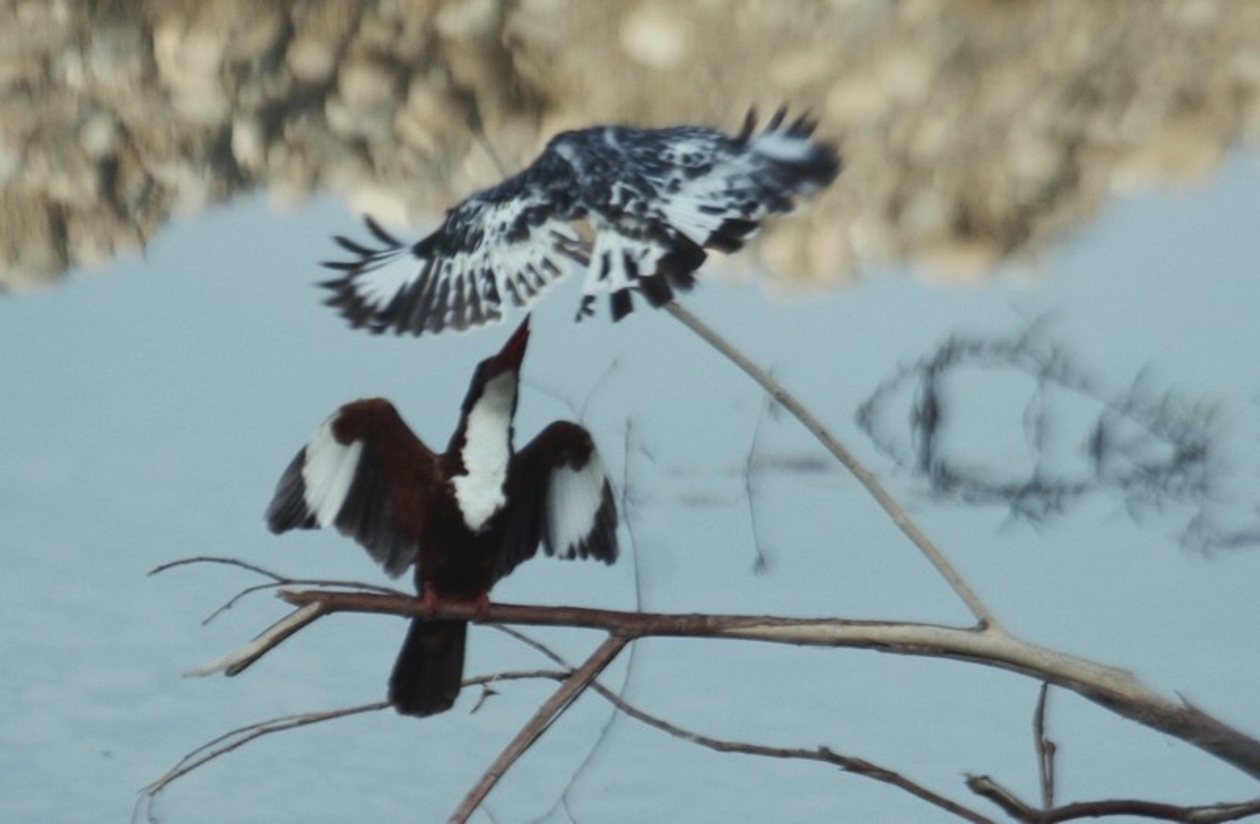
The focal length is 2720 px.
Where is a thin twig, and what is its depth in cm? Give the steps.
Pixel: (844, 459)
Endpoints: (674, 301), (999, 626)
Size in pixels = √((999 - 674)² + (626 - 301)²) = 460 px
True size ≈ 34.7 cm
Depth = focal length · true size / size in pixels = 2720 · 34.7 / 460 = 205.2 cm
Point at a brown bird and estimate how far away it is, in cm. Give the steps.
Pixel: (449, 509)
Endpoints: (273, 531), (597, 462)
Size in pixels = √((597 - 273)² + (531 - 462)²) = 331 px
True size ≈ 25.1 cm
Depth = focal length · true size / size in pixels = 2720 · 25.1 / 331 = 206.3 cm
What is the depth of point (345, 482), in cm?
205.6
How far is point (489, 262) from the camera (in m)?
1.796
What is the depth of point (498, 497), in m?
1.999
